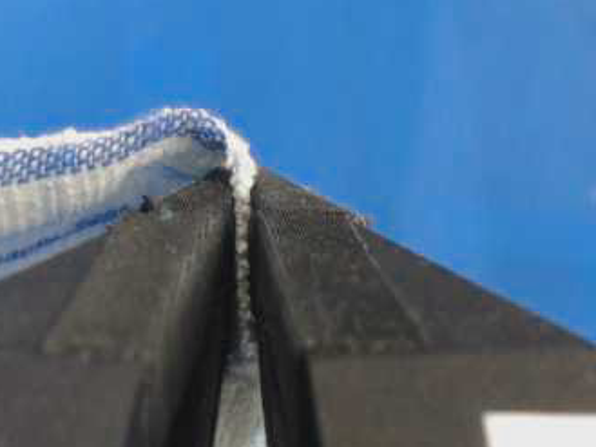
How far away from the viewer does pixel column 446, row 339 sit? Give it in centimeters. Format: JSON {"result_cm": 9.8}
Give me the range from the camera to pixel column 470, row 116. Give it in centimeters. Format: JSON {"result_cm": 38.9}
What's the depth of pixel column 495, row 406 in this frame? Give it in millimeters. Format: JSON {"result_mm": 90}
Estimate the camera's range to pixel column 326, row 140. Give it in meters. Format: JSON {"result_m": 0.369}
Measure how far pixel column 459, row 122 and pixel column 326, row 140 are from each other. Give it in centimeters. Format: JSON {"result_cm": 4.8}
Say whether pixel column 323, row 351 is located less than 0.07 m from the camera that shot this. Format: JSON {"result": false}
